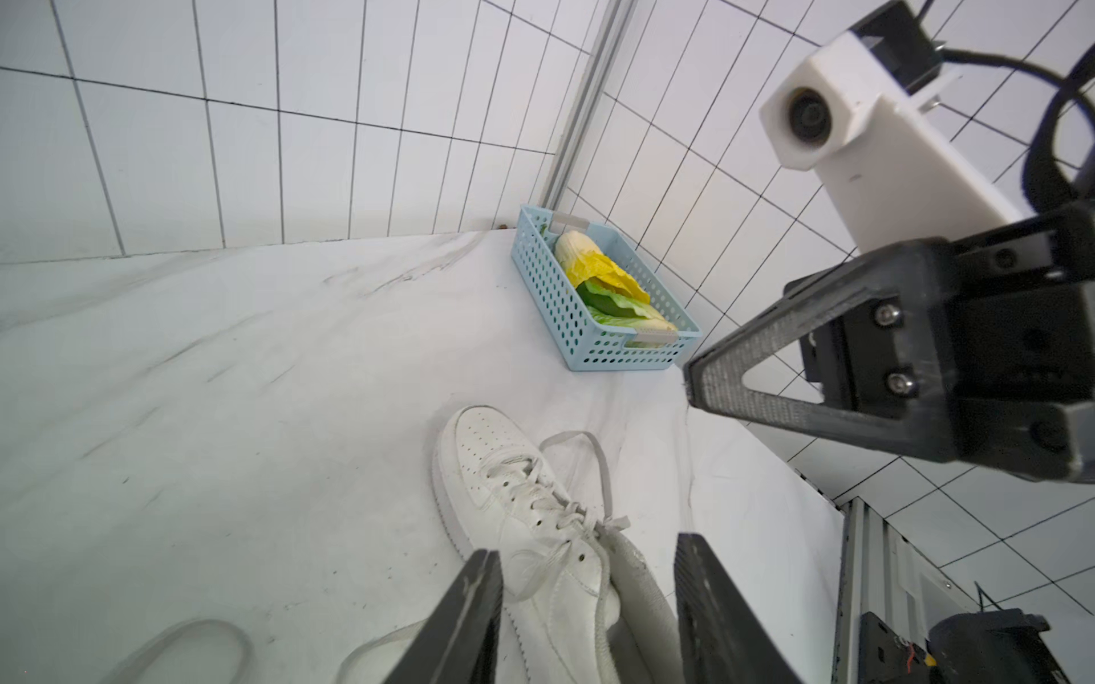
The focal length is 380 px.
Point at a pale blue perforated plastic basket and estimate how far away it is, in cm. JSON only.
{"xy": [599, 347], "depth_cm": 48.0}
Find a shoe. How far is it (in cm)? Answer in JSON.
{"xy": [507, 509], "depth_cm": 26.0}
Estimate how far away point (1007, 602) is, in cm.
48.9
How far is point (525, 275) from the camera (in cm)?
58.2
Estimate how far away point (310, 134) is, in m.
0.420
